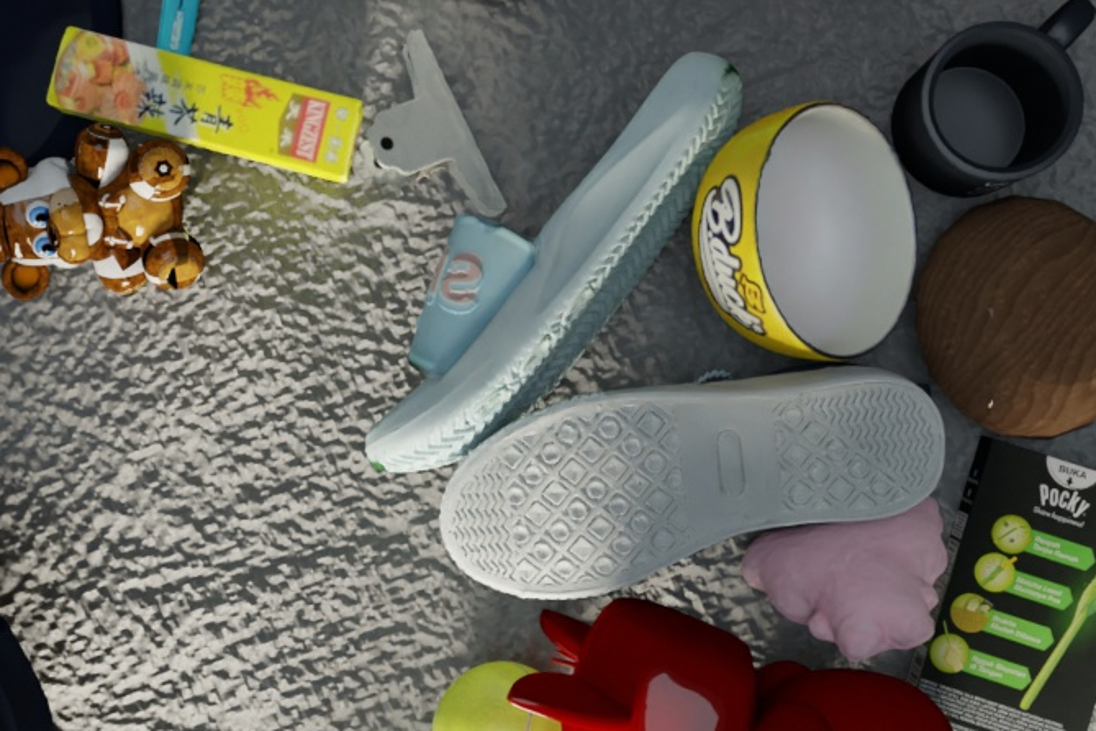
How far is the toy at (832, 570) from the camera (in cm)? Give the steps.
Edge pixels: (741, 566), (947, 566)
Actual span parallel to the image plane ≈ 9.4 cm
Apparent span = 947 - 741 = 206 px
Focal length ≈ 1500 px
Distance = focal length * actual span / apparent span = 1500 * 9.4 / 206 = 68.4 cm
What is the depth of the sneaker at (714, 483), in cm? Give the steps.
Edge pixels: (441, 540), (936, 403)
Actual span parallel to the image plane ≈ 23.7 cm
Apparent span = sqrt((936 - 441)^2 + (540 - 403)^2) = 514 px
Distance = focal length * actual span / apparent span = 1500 * 23.7 / 514 = 69.2 cm
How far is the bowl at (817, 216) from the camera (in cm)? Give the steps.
Edge pixels: (807, 102), (807, 360)
Actual span parallel to the image plane ≈ 11.9 cm
Apparent span = 360 - 102 = 258 px
Distance = focal length * actual span / apparent span = 1500 * 11.9 / 258 = 69.2 cm
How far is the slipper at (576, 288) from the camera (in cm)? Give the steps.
Edge pixels: (732, 66), (402, 473)
Actual span parallel to the image plane ≈ 24.4 cm
Apparent span = sqrt((732 - 402)^2 + (473 - 66)^2) = 524 px
Distance = focal length * actual span / apparent span = 1500 * 24.4 / 524 = 69.8 cm
